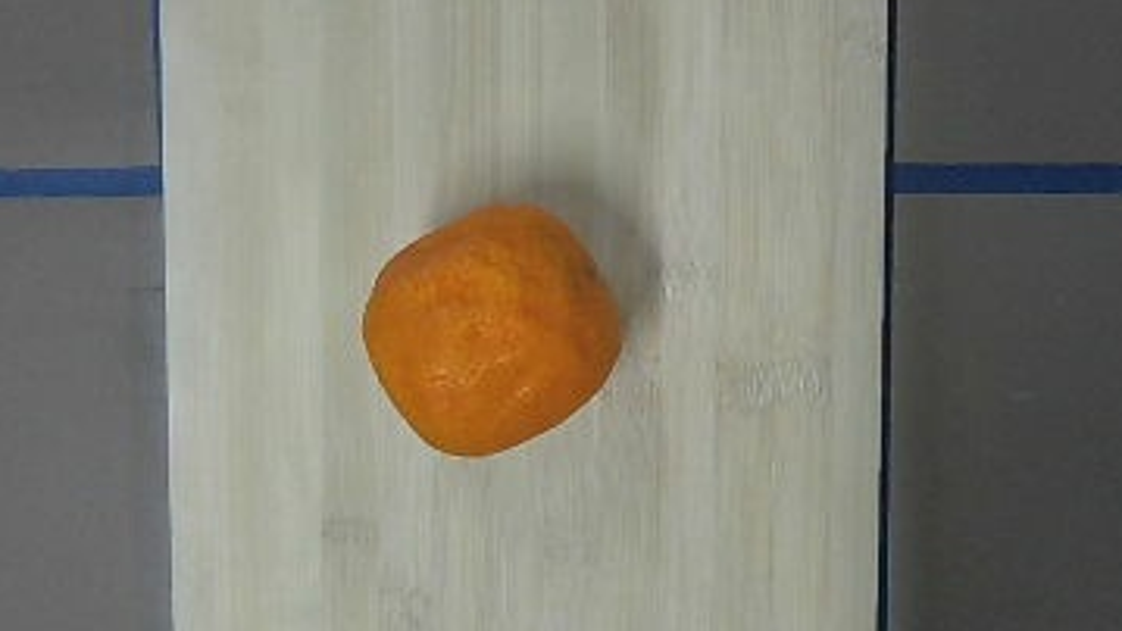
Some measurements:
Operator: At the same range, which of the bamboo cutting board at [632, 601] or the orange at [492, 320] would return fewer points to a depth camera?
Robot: The orange
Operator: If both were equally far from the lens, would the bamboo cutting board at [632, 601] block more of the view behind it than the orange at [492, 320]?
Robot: Yes
